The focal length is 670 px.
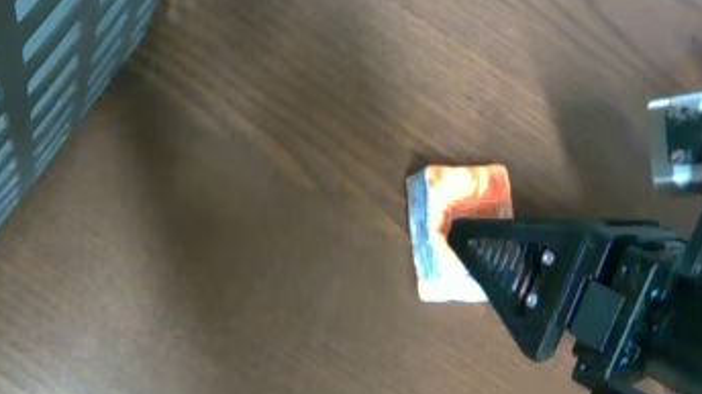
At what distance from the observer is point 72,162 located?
0.342 metres

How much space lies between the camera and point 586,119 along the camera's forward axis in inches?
18.35

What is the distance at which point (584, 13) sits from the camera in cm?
49.2

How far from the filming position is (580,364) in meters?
0.307

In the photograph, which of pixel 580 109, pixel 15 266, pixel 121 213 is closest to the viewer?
pixel 15 266

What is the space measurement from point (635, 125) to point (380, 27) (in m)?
0.189

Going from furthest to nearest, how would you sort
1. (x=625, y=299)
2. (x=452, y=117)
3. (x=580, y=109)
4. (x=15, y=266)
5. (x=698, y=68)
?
(x=698, y=68)
(x=580, y=109)
(x=452, y=117)
(x=15, y=266)
(x=625, y=299)

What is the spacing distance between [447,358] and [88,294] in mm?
201

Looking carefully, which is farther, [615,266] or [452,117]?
[452,117]

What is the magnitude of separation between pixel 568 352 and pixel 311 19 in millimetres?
254

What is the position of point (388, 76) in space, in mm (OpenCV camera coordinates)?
(22, -76, 424)

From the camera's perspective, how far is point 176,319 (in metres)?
0.340

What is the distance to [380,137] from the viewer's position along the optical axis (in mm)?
410

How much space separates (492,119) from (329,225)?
13.5 centimetres

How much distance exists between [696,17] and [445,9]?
20.5 cm

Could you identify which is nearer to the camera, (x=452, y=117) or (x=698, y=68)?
(x=452, y=117)

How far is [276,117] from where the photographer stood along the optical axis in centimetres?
39.1

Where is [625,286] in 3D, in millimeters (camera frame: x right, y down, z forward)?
(112, 37, 294)

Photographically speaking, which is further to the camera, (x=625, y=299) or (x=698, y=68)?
(x=698, y=68)

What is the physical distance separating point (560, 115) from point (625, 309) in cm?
19.7

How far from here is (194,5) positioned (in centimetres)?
39.2

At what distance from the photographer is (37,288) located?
32.0cm

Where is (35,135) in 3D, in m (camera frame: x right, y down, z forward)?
(-0.121, -0.023, 0.239)
